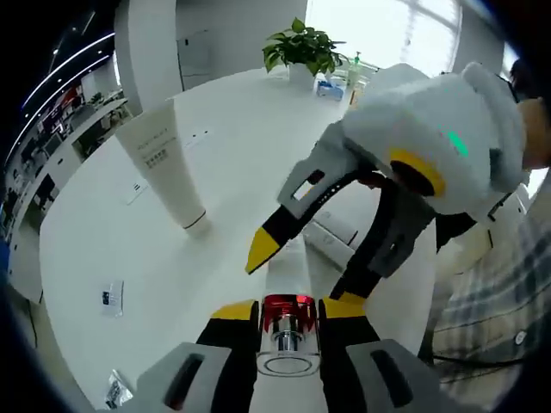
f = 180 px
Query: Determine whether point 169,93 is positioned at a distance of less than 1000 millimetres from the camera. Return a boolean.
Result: False
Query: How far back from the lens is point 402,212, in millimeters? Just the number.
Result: 97
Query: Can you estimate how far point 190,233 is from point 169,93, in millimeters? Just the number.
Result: 2667
